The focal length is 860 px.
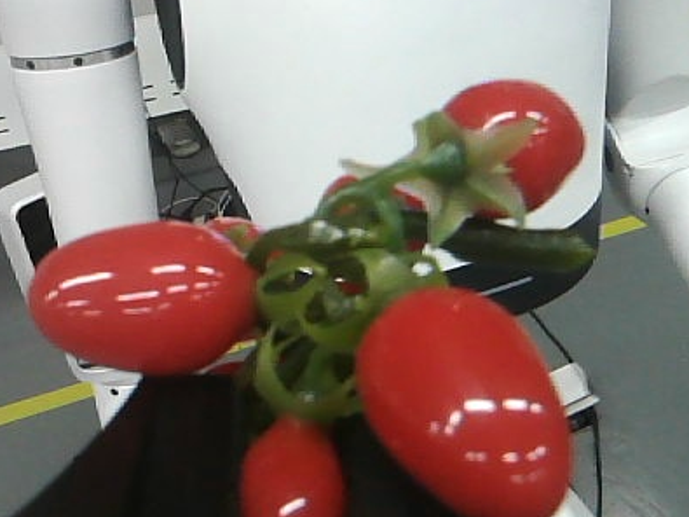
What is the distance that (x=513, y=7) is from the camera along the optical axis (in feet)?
1.687

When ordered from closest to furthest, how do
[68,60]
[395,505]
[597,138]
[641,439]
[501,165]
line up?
[395,505] < [501,165] < [68,60] < [597,138] < [641,439]

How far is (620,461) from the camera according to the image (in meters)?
1.575

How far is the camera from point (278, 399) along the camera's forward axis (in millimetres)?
105

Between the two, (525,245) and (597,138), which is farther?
(597,138)

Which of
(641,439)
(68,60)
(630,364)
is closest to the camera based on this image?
(68,60)

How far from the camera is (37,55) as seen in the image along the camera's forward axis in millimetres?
526

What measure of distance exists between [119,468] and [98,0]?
0.483 metres

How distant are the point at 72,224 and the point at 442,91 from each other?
264 millimetres

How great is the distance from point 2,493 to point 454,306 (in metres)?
1.806

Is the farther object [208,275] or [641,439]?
[641,439]

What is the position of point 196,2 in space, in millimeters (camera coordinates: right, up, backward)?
(-90, 155, -508)

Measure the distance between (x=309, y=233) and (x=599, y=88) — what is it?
1.701 feet

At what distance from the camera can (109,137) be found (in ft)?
1.836

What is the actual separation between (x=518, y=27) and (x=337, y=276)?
45.1 centimetres

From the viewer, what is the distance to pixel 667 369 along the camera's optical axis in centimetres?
175.3

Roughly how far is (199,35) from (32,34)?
104mm

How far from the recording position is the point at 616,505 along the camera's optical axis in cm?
150.0

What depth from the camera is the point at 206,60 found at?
529mm

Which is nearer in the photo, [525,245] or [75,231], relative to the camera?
[525,245]

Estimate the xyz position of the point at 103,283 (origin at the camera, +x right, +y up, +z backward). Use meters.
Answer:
(-0.029, -0.003, -0.103)

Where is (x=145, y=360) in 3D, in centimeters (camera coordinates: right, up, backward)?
(-2.5, -1.3, -10.7)

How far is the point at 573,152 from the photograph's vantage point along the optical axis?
0.126 meters
